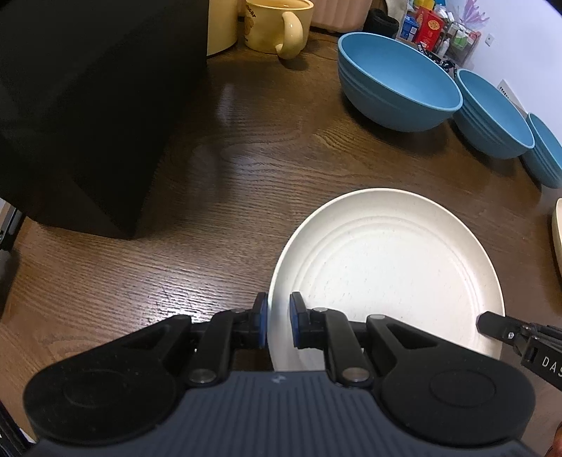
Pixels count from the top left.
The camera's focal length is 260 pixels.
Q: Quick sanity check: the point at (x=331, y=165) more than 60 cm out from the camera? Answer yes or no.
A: No
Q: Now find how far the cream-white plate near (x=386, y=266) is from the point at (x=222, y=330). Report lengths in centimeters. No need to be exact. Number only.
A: 14
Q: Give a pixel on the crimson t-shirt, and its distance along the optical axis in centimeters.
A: No crimson t-shirt visible
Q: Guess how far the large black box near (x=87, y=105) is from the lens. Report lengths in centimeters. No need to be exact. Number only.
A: 10
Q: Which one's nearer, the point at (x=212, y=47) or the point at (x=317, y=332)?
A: point at (x=317, y=332)
